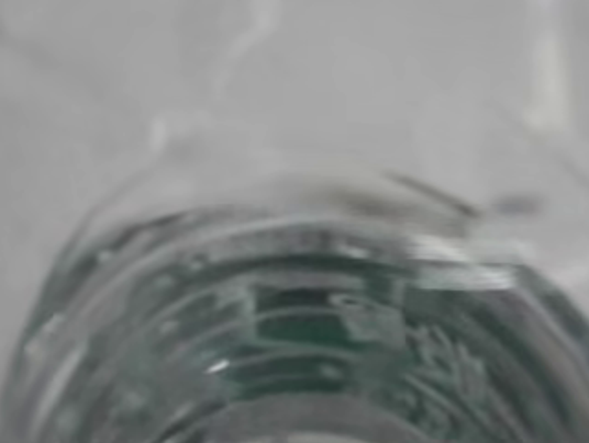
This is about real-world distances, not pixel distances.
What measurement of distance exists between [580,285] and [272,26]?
0.565 ft

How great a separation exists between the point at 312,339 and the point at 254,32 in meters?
0.196

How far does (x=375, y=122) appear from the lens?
0.324 m

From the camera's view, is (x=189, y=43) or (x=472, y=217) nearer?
(x=472, y=217)

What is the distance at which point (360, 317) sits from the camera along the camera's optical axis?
0.674ft

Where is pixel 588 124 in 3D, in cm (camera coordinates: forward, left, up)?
(33.3, -10.7, 3.5)

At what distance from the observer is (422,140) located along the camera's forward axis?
12.47 inches

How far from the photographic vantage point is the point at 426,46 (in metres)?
0.367

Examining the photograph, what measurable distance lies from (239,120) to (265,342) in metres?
0.140

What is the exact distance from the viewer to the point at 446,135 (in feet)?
1.054

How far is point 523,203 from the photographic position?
0.291 metres

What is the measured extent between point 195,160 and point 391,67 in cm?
10.0

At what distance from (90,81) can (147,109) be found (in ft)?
0.082

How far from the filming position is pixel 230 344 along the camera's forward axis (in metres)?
0.191

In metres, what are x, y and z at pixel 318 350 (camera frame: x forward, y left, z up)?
(0.192, -0.005, -0.028)

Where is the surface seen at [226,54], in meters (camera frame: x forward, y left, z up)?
(0.348, 0.026, 0.064)

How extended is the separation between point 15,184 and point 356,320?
12.3cm

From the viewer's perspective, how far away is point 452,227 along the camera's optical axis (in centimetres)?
27.5

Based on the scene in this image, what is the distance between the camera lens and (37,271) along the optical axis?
24.2cm
